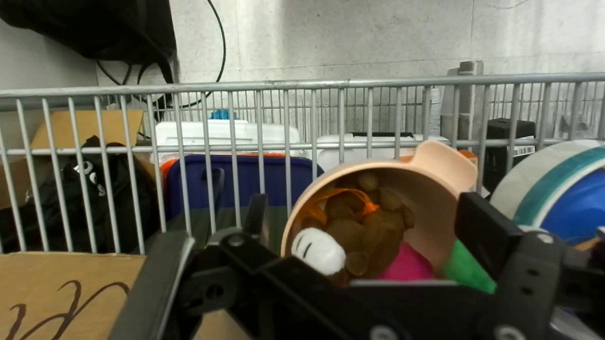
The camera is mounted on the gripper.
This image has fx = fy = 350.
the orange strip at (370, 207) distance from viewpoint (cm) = 21.9
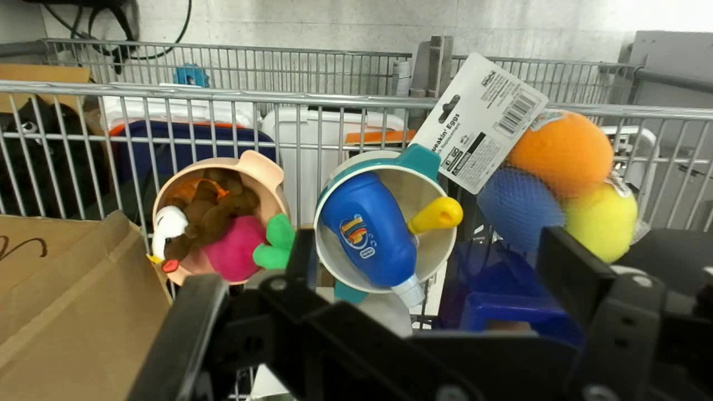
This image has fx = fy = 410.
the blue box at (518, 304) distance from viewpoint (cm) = 29.4
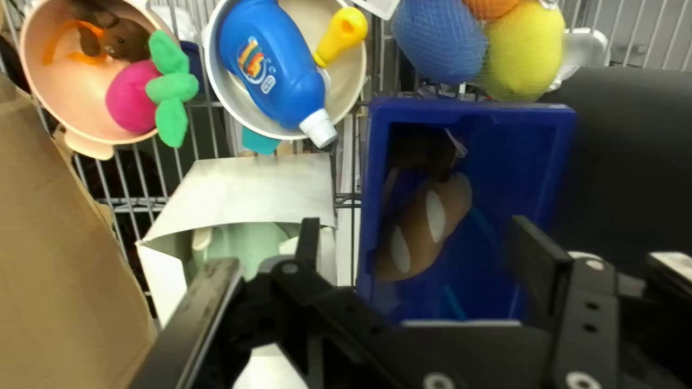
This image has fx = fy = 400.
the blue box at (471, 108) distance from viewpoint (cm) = 25.2
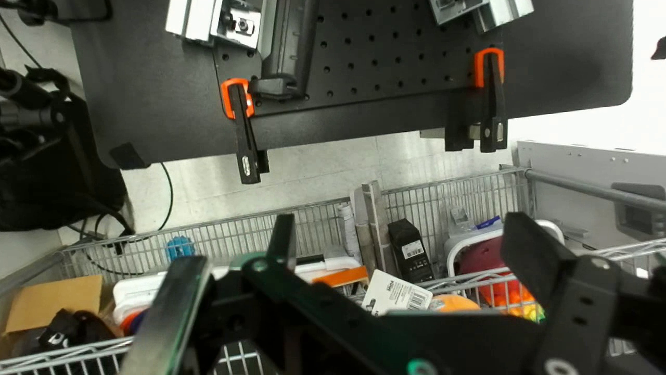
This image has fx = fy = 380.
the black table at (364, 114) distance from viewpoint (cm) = 42.2
